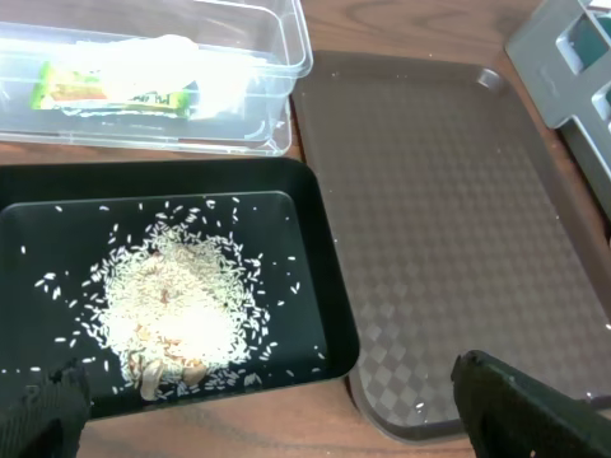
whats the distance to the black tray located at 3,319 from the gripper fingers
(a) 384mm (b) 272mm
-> (b)
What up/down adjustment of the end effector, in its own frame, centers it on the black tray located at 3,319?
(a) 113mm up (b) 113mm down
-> (b)
